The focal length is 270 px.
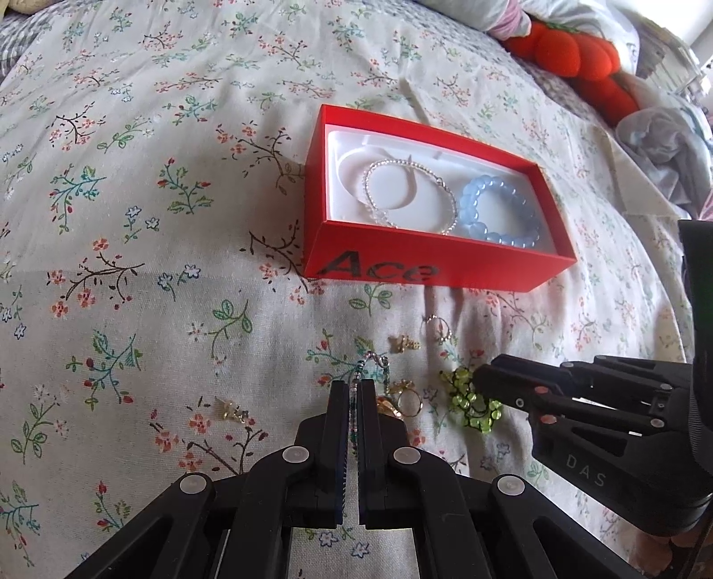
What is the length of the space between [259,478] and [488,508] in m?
0.056

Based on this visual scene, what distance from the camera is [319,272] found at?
0.185 meters

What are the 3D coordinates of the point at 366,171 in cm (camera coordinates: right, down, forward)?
(0.6, -7.9, 19.0)

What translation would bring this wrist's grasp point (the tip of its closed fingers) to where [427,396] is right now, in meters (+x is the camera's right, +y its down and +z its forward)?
(0.041, 0.022, 0.053)

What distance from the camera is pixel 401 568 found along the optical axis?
0.419ft

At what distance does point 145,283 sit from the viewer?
0.145 meters

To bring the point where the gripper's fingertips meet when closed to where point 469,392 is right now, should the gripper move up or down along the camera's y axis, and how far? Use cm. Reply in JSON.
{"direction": "down", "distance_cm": 2.2}

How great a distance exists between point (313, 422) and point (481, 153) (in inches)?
8.50

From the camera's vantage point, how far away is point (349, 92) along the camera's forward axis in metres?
0.285

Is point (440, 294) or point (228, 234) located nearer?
point (228, 234)

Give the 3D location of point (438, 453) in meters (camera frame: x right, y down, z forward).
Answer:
(0.047, 0.089, 0.169)

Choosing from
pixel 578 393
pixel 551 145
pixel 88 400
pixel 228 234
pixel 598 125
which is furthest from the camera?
pixel 598 125

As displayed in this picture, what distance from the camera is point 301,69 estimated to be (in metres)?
0.290

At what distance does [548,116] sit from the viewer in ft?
1.322

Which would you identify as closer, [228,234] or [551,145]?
[228,234]

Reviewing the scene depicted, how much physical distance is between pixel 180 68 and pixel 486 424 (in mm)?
400

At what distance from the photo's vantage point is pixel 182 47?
0.250 meters

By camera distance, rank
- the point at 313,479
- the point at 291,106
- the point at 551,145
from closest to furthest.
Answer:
the point at 313,479
the point at 291,106
the point at 551,145

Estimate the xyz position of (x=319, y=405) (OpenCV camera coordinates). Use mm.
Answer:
(-19, 54, 160)

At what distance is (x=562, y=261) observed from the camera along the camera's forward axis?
18.8cm

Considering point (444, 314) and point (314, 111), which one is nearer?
point (444, 314)

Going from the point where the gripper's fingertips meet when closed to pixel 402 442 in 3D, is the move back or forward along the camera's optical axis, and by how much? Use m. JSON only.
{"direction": "back", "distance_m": 0.047}

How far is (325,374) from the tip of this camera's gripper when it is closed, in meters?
0.041

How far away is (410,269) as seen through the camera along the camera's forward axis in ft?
0.622

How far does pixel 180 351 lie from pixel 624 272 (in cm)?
47.4

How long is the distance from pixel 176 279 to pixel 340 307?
0.308 ft

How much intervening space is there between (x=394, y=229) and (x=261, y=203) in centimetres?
9.2
